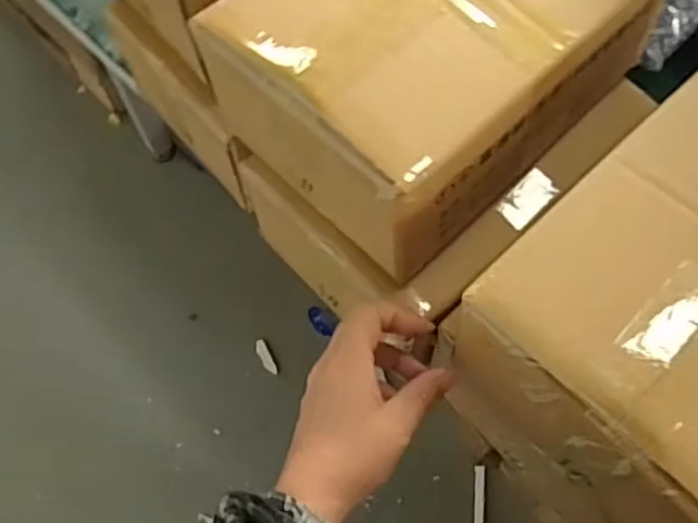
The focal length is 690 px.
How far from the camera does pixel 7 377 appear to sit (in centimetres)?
199.9

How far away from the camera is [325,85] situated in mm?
359

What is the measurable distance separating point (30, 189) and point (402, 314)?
1.795 m

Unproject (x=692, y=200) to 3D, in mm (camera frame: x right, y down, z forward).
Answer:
(168, -30, 325)

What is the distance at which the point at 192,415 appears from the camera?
87.54 inches

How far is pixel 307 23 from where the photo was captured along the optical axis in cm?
38.1

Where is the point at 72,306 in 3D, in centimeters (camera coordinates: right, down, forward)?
(-79.8, 12.6, 208.7)

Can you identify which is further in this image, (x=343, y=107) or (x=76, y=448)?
(x=76, y=448)

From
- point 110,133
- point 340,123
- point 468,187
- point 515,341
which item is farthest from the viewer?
point 110,133

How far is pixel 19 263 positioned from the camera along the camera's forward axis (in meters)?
1.975

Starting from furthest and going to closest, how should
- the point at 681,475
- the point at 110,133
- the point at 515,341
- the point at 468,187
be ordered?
the point at 110,133 → the point at 468,187 → the point at 515,341 → the point at 681,475

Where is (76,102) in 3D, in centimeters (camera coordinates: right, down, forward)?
(-73.5, -43.4, 192.3)

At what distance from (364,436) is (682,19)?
1.657ft

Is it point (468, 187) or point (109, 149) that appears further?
point (109, 149)

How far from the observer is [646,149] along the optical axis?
1.115ft

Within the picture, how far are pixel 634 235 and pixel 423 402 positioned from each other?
14.4cm

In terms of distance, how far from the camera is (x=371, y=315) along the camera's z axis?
0.384 metres

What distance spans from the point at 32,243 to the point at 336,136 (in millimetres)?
1848

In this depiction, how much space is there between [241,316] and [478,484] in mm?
1253

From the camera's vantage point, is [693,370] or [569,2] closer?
[693,370]

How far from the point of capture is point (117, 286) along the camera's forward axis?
2.148 metres

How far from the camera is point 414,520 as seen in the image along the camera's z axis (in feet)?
3.842

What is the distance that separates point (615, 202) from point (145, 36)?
0.372 meters
